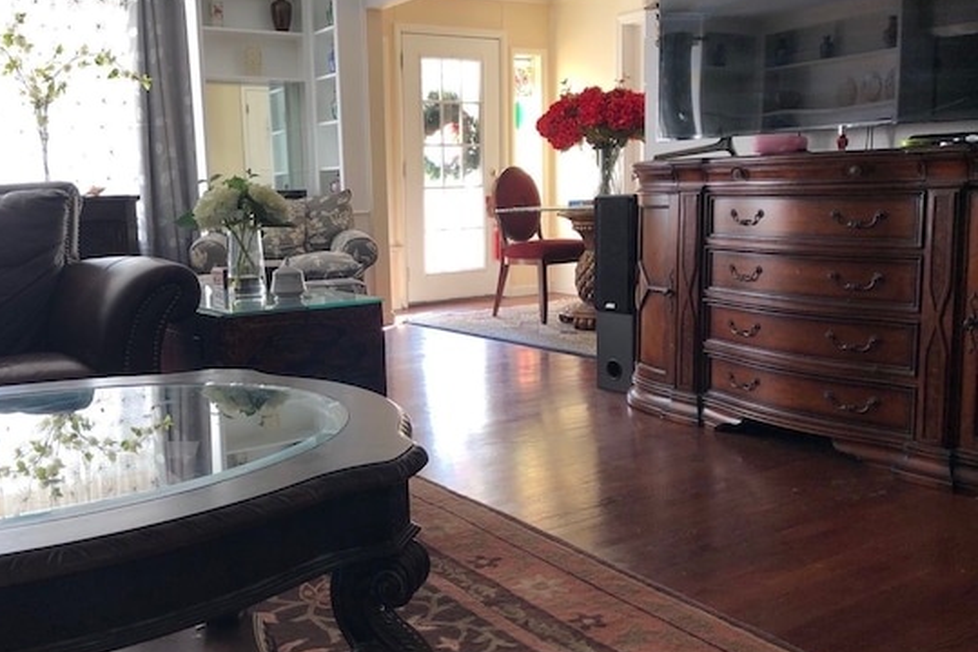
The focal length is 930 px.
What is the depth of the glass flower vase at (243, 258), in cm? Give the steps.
Edge pixels: (243, 225), (247, 299)
True size ≈ 26.1 cm
Size in the image = √((247 − 243)² + (299 − 225)²) = 74 px
Depth = focal length × true size ÷ size in the image = 930 × 26.1 ÷ 74 = 328.0 cm
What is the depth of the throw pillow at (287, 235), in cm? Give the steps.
Edge pixels: (286, 199), (286, 257)
True size ≈ 34.0 cm
Size in the image = 257 − 199 = 58 px
Depth = focal length × true size ÷ size in the image = 930 × 34.0 ÷ 58 = 545.2 cm
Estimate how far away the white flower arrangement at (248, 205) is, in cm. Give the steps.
Edge pixels: (192, 212), (290, 207)
True size ≈ 33.0 cm
Size in the image = √((290 − 192)² + (212 − 207)²) = 98 px
Depth = focal length × true size ÷ size in the image = 930 × 33.0 ÷ 98 = 313.2 cm
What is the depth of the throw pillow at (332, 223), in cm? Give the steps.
Edge pixels: (329, 193), (329, 249)
True size ≈ 33.6 cm
Size in the image = 249 − 193 = 56 px
Depth = focal length × true size ÷ size in the image = 930 × 33.6 ÷ 56 = 558.0 cm
